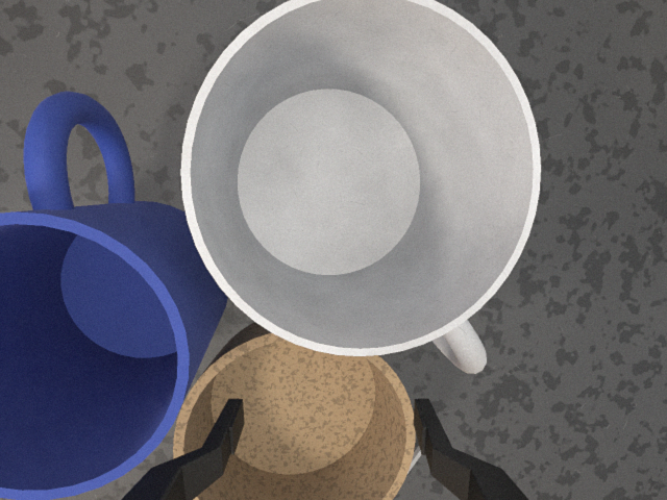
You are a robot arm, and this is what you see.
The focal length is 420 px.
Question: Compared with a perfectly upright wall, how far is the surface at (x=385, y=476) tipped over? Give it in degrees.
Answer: around 6°

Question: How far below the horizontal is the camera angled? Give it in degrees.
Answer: around 79°

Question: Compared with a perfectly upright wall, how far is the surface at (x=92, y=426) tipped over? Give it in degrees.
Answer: around 0°

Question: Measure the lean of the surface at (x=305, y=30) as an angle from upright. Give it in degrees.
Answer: around 1°

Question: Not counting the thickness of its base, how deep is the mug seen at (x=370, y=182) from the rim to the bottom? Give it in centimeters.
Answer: around 9 cm

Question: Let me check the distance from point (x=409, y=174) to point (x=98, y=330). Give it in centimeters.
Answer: around 17 cm

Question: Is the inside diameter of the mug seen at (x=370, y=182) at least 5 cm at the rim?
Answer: yes

